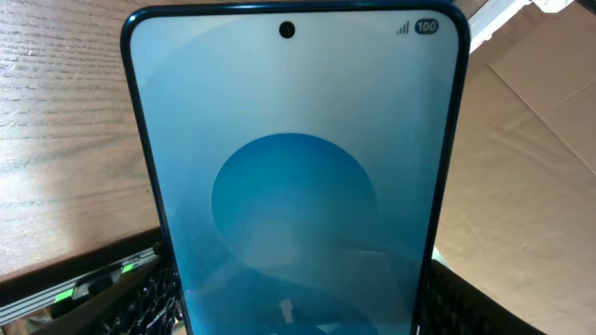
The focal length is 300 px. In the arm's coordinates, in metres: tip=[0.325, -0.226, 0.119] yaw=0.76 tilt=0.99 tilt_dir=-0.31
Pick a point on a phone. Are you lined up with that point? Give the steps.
Phone: pixel (296, 94)
Spot straight below the gripper: (297, 275)
Offset right in the image ≈ 0.023 m
Offset up in the image ≈ 0.042 m
Image right, in the arm's axes = (cos(yaw), sin(yaw)) = (cos(0.76), sin(0.76)) = (0.725, 0.689)
Image up, in the arm's axes = (-sin(yaw), cos(yaw)) = (-0.689, 0.725)
Move = offset right × image right + offset up × image up = 0.023 × (0.725, 0.689) + 0.042 × (-0.689, 0.725) = (-0.012, 0.046) m
Target = tip + move = (0.325, -0.226) + (-0.012, 0.046) = (0.313, -0.180) m
Distance to move = √((-0.012)² + 0.046²) = 0.048 m
Lined up (within 0.02 m)? 0.048 ≥ 0.02, so no
